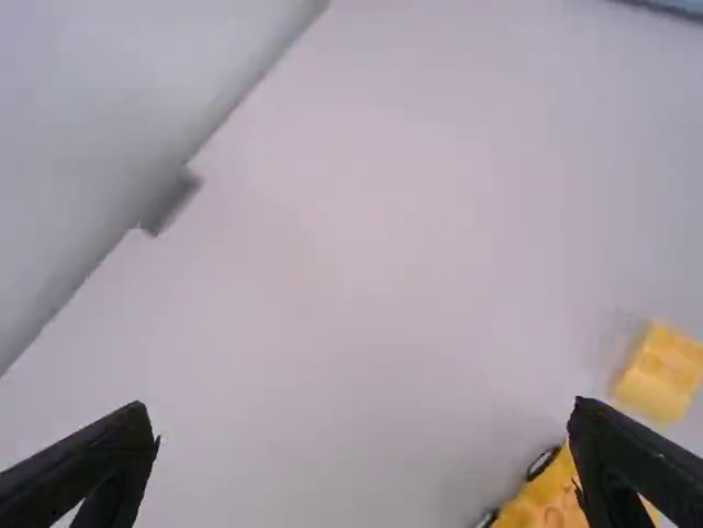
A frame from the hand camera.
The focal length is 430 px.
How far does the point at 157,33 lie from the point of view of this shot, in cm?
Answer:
Roughly 33.5 cm from the viewpoint.
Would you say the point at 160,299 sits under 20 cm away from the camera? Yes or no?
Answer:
No.
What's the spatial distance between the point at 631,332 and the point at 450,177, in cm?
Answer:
It's about 15.9 cm.
